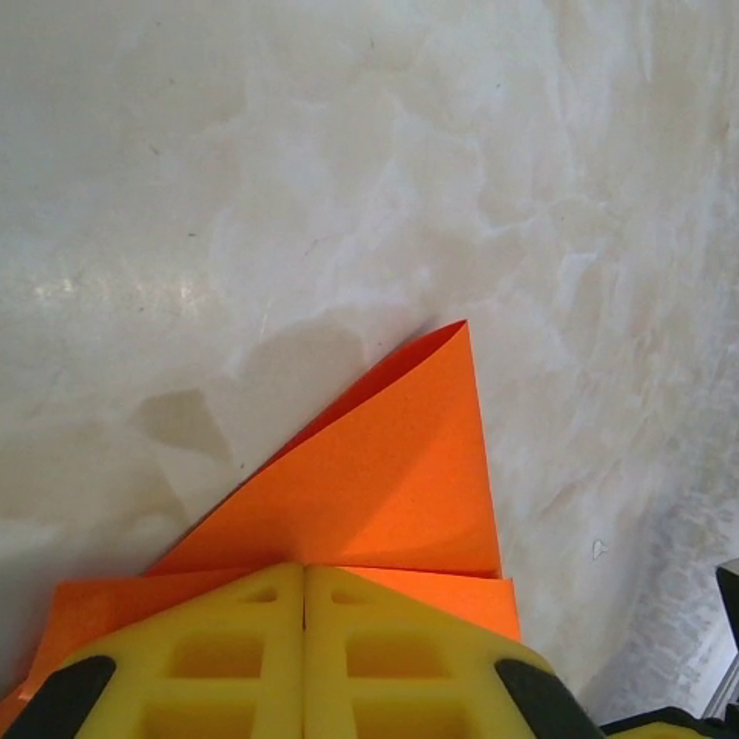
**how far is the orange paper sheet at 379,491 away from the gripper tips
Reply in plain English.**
The distance from the fingertips to the orange paper sheet at 379,491 is 20 millimeters.

